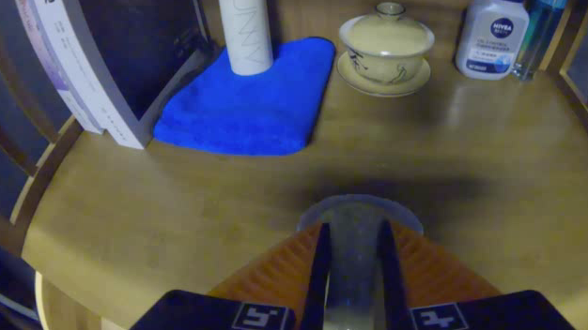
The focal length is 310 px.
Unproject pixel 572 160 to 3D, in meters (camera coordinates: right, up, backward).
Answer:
(0.233, -0.008, -0.184)

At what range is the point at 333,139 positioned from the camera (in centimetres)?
24.0

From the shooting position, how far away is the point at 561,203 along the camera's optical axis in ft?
0.544

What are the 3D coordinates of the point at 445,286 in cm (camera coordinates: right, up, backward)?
(4.6, -4.9, -8.6)

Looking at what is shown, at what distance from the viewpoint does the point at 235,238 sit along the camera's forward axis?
198 mm

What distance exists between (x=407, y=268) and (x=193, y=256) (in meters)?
0.143

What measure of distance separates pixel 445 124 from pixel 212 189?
0.197 meters

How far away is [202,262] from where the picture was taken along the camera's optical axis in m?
0.190

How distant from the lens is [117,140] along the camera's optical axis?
257mm

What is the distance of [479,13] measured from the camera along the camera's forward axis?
0.659ft

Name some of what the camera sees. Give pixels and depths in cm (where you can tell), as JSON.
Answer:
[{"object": "clear glass tumbler", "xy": [354, 272]}, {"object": "slim white pump bottle", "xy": [243, 0], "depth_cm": 22.7}, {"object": "saucer", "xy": [383, 90], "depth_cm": 25.0}, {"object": "folded bright blue cloth", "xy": [251, 108], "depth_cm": 24.9}, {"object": "slender clear blue-green bottle", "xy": [540, 23]}]

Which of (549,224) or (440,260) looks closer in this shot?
(440,260)

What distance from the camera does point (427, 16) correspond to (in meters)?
0.246

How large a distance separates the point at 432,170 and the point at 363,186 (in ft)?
0.176

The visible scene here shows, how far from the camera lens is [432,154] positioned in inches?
8.57

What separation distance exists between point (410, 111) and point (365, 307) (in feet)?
0.652

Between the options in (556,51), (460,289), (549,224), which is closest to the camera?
(460,289)

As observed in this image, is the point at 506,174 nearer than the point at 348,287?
No
